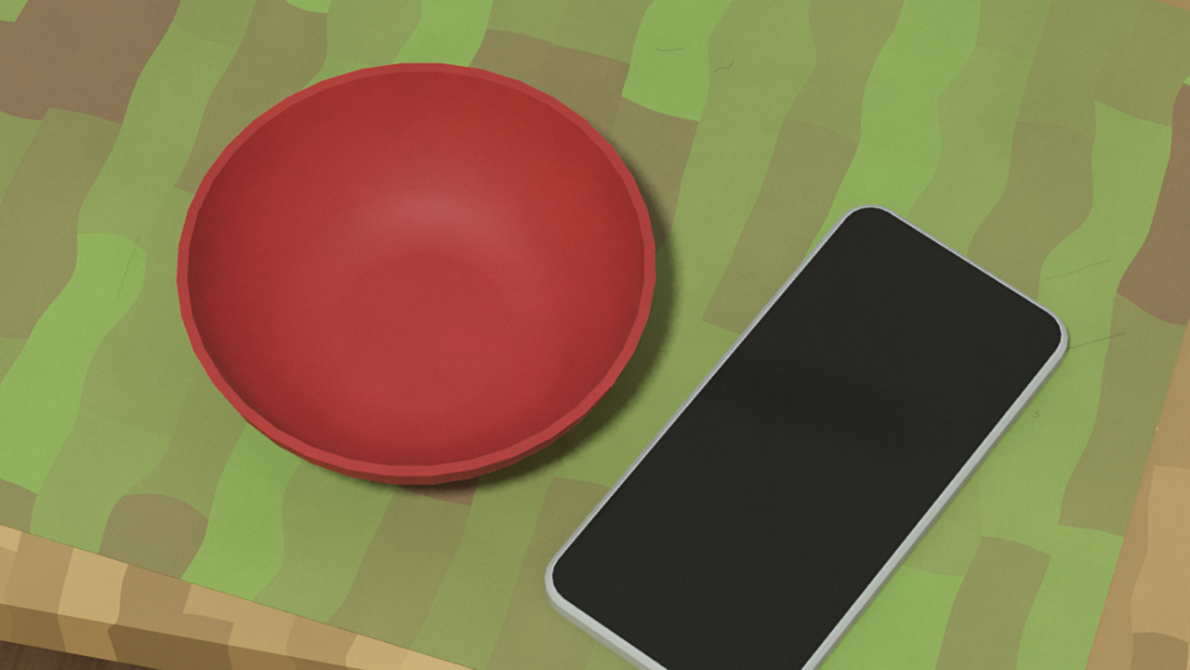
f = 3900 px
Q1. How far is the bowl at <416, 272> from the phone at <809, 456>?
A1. 12.7 cm.

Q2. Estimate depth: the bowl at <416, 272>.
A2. 111.9 cm.

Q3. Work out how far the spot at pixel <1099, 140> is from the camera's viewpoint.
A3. 114.5 cm.

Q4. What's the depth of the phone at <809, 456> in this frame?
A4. 108.5 cm.

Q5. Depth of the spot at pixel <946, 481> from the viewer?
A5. 108.1 cm.

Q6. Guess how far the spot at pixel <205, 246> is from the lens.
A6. 108.9 cm.

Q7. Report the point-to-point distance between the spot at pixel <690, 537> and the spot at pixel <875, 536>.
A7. 5.1 cm.

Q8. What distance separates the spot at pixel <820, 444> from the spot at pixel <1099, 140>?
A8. 13.6 cm.

